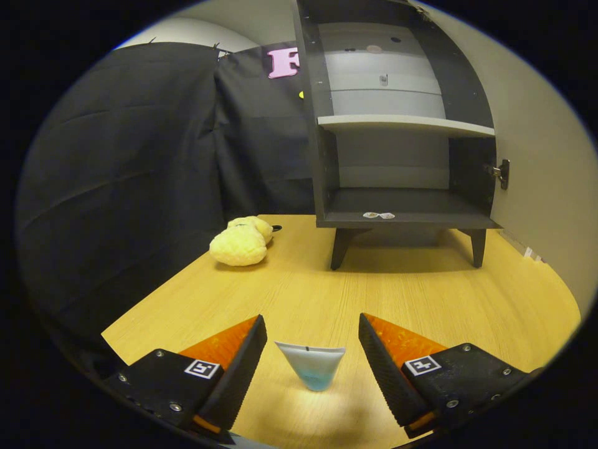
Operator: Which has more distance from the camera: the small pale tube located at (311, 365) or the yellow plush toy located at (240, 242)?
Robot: The yellow plush toy
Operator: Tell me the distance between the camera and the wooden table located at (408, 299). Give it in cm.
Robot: 26.7 cm
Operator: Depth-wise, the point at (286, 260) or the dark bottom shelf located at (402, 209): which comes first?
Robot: The dark bottom shelf located at (402, 209)
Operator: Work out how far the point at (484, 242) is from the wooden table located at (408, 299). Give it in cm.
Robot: 20.8 cm
